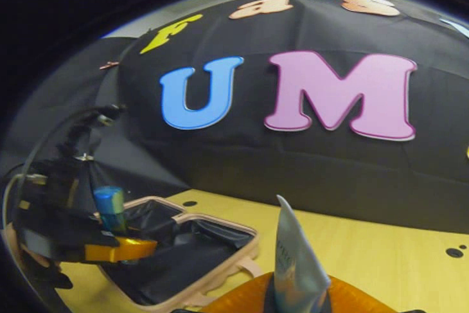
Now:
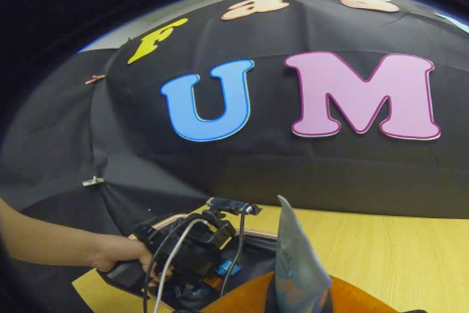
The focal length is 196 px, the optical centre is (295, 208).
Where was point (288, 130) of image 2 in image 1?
[262, 123]
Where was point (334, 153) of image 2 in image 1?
[303, 149]
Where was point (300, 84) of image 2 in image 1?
[279, 80]
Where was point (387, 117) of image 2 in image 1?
[359, 115]
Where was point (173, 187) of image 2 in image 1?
[155, 173]
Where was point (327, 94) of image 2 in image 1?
[302, 90]
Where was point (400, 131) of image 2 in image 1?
[371, 130]
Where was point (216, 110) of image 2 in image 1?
[202, 101]
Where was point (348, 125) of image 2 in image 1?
[318, 121]
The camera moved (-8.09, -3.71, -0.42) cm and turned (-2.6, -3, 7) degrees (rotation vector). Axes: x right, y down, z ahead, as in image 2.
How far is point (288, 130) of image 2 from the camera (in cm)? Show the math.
Same point in image 1: (262, 123)
Lens distortion: too large to triangulate
Depth ≈ 47.0 cm
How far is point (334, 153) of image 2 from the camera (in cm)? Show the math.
Same point in image 1: (303, 149)
Lens distortion: too large to triangulate
Depth ≈ 48.7 cm
